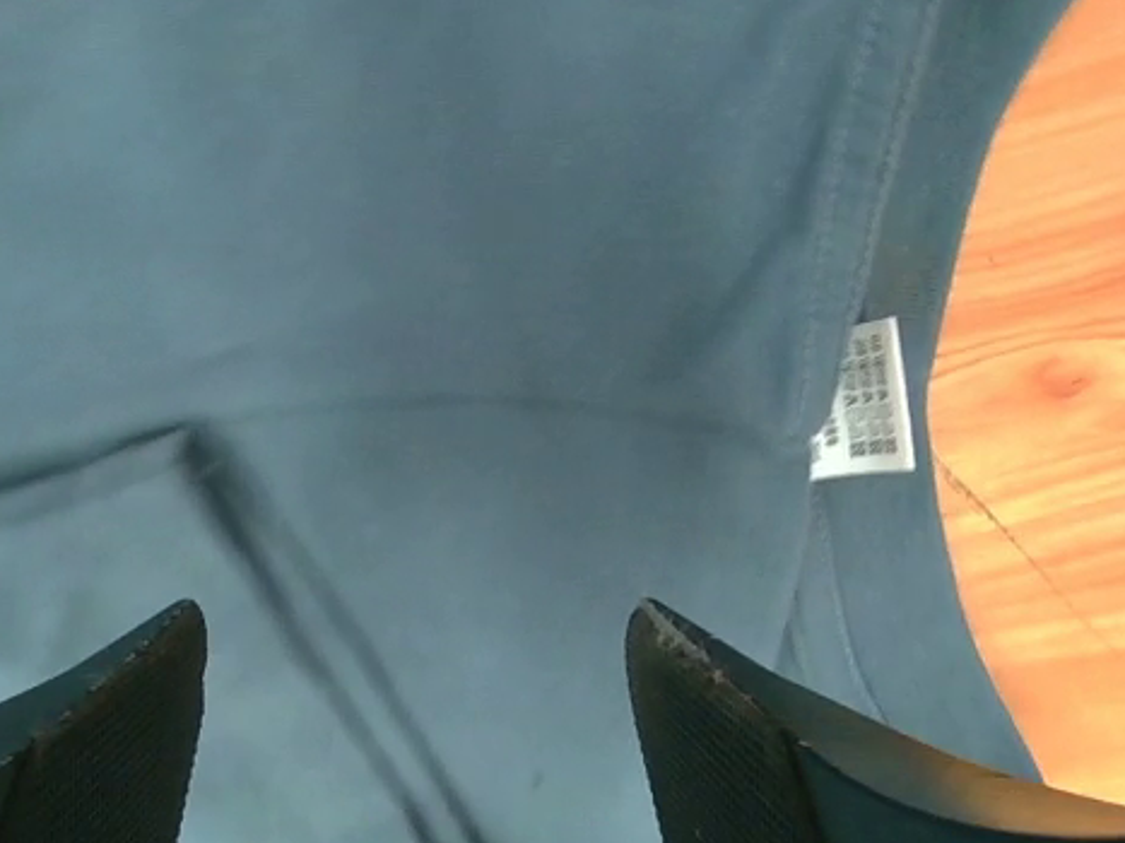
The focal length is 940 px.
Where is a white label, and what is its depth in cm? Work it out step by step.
Position in the image: (866, 434)
Edges: (850, 339), (863, 473)
Apparent size = sqrt((863 - 850)^2 + (473 - 339)^2) = 135 px
True size: about 2.4 cm
Depth = focal length * true size / apparent size = 940 * 2.4 / 135 = 16.7 cm
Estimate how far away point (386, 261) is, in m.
0.168
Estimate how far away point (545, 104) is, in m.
0.158
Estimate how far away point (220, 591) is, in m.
0.192
